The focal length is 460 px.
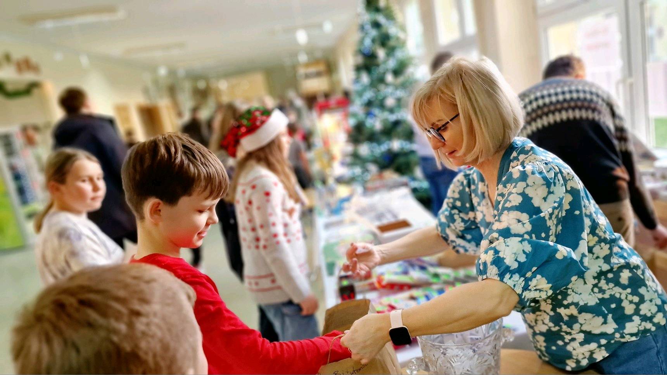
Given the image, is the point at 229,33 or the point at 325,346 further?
the point at 229,33

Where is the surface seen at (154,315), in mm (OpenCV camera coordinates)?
(-258, 184, 661)

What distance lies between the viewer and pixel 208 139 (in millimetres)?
8305

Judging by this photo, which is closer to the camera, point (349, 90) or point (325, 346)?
point (325, 346)

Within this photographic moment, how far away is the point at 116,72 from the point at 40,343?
1254 centimetres

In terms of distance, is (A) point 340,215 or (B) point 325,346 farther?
(A) point 340,215

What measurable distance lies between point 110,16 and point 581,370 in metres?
6.08

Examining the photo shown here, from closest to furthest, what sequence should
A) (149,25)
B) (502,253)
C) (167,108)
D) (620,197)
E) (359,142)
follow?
(502,253), (620,197), (359,142), (149,25), (167,108)

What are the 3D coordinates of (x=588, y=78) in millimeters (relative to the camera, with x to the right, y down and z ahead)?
(1863, -794, 3361)

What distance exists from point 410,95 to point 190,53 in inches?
319

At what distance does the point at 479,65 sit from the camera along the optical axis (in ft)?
3.40

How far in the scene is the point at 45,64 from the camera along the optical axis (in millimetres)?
8391

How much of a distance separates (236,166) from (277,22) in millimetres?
7124

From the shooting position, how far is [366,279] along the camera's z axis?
196 cm

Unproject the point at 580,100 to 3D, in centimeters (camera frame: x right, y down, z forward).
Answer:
(102, -36, 189)

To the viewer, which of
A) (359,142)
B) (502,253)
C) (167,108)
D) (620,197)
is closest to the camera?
(502,253)

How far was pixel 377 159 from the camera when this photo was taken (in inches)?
215

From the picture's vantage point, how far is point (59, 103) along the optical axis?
3.65m

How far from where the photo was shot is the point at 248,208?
1.95m

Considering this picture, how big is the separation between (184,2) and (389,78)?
9.53 ft

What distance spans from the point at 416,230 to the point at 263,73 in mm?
20556

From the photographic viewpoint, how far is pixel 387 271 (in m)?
2.09

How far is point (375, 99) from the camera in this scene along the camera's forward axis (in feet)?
17.3
